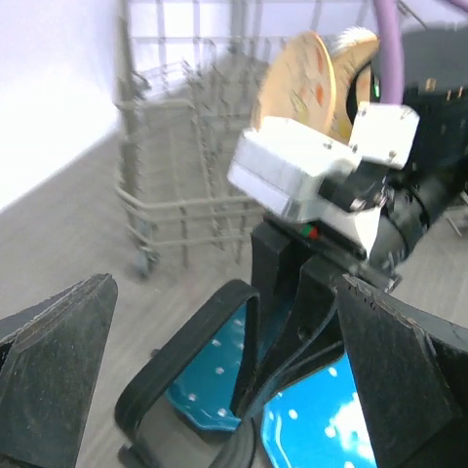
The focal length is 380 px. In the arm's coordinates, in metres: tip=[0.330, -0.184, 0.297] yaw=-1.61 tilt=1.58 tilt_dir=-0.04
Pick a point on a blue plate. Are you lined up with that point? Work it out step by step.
Blue plate: pixel (314, 428)
Going straight down, the gripper lands at: (220, 444)
Offset right in the picture ≈ 0.091 m
Offset up in the picture ≈ 0.014 m
Picture right, in the arm's axes = (cos(yaw), sin(yaw)) = (cos(-1.61), sin(-1.61)) = (-0.039, -0.999)
Picture up, in the arm's axes = (-sin(yaw), cos(yaw)) = (0.999, -0.039)
Move = offset right · picture right + offset up · picture up = 0.091 · (-0.039, -0.999) + 0.014 · (0.999, -0.039) = (0.010, -0.091) m
New position = tip + move = (0.330, -0.184) + (0.010, -0.091) = (0.340, -0.275) m
Distance to move = √(0.010² + (-0.091)²) = 0.092 m
Lined up (within 0.02 m)? 0.092 ≥ 0.02, so no
